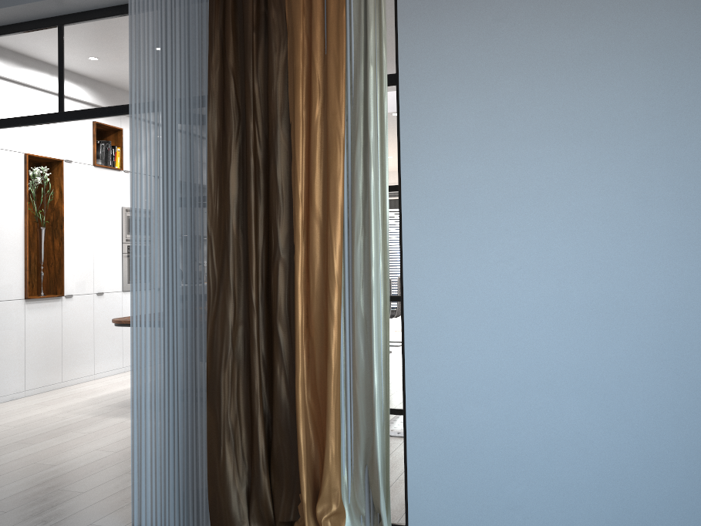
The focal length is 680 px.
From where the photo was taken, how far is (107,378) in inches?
303

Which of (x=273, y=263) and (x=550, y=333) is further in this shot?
(x=273, y=263)

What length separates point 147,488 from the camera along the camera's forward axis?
3.33 metres

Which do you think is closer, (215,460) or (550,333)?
(550,333)

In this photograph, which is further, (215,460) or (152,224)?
(152,224)

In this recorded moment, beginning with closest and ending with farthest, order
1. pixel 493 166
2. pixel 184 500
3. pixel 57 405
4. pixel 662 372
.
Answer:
pixel 662 372, pixel 493 166, pixel 184 500, pixel 57 405

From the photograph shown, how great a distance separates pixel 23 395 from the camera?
21.9ft

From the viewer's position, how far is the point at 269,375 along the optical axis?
3.07 meters

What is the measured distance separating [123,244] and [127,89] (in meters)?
4.69

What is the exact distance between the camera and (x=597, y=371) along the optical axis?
2.69m

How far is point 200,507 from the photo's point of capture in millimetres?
3234

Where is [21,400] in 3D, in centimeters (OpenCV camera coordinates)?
(-312, 131, 653)

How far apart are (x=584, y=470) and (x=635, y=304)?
68 cm

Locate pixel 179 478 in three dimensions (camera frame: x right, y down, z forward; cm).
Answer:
(-82, 103, 329)

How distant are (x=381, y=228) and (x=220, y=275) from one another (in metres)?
0.75

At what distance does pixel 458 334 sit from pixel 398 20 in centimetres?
138

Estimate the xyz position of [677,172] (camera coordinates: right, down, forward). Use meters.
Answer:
(1.24, -0.34, 2.58)

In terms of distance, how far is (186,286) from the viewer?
10.7 feet

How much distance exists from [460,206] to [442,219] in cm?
9

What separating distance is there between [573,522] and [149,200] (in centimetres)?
237

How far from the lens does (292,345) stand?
302 centimetres

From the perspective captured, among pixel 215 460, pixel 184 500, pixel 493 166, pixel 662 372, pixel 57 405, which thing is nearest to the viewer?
pixel 662 372

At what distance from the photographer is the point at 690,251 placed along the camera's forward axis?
8.45 feet
